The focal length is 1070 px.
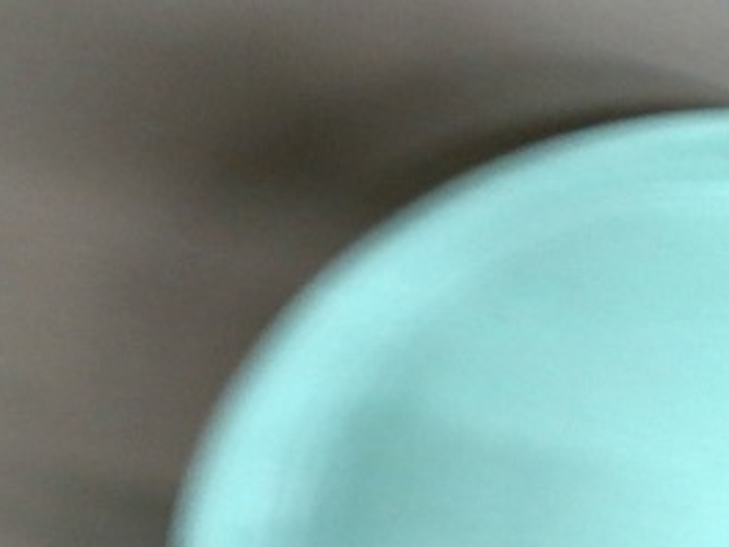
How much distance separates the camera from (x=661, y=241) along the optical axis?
7.61 inches

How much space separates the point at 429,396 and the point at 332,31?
6.9 cm

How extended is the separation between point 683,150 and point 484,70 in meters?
0.04

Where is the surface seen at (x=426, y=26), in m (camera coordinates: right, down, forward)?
(0.011, -0.043, 0.191)

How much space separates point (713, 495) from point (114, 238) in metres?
0.13

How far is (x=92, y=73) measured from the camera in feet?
0.64

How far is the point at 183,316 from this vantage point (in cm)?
20.7

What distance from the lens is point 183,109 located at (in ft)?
0.64

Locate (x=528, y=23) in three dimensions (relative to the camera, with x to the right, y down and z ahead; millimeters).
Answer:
(29, -44, 190)

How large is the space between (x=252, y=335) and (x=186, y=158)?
36 millimetres

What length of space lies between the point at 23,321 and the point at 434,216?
8.7 cm

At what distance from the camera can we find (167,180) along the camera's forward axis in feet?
0.66

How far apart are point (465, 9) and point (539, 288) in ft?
0.17

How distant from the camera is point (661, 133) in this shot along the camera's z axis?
0.551 feet

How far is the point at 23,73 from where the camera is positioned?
19.4 cm

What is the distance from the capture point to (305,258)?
0.20 meters

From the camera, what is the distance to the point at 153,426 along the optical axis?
0.704ft

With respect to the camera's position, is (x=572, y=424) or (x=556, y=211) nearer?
(x=556, y=211)

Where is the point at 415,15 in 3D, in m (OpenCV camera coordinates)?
(0.009, -0.045, 0.190)
